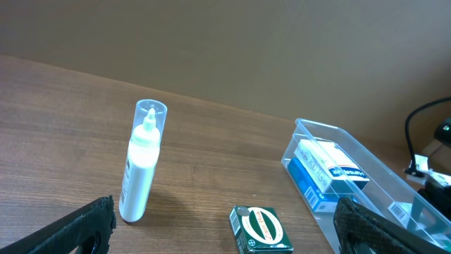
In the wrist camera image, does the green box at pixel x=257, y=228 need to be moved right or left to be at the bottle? Left.
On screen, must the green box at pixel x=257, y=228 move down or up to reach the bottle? Up.
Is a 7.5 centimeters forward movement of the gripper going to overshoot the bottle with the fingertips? No.
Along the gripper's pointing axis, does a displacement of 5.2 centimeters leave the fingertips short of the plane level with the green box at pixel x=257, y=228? Yes.
